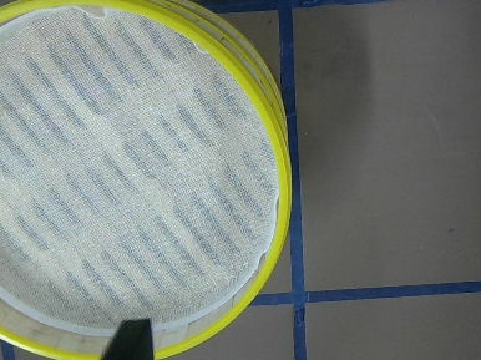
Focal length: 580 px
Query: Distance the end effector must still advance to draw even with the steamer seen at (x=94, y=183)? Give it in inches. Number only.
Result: 8.1
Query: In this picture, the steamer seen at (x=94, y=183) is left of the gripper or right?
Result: left
